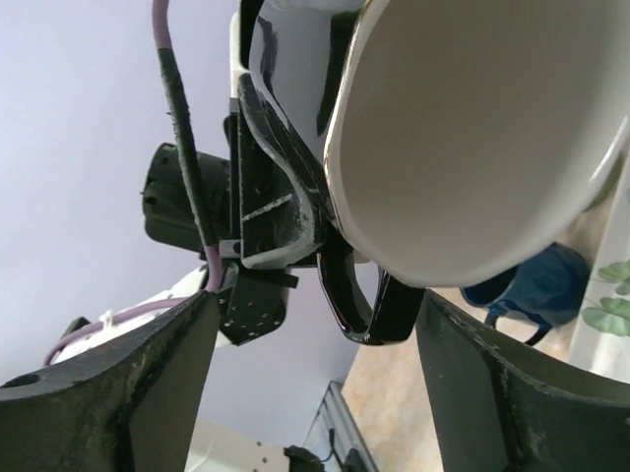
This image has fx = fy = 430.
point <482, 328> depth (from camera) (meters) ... 0.105
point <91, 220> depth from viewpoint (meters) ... 0.749
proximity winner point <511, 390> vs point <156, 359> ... point <511, 390>
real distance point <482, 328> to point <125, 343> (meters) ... 0.085
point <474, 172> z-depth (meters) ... 0.101
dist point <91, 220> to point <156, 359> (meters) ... 0.746
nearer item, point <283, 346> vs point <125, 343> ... point <125, 343>
